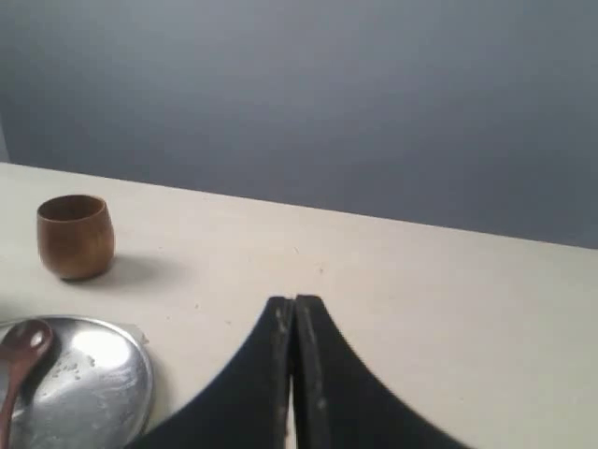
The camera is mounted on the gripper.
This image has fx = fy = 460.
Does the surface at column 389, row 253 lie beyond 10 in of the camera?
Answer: Yep.
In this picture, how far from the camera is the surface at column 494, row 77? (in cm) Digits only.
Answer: 75.5
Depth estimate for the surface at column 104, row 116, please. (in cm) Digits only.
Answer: 95.4
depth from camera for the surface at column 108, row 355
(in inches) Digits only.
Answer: 15.4
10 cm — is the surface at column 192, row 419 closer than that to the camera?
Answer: Yep.
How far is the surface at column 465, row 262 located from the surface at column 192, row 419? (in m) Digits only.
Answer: 0.570
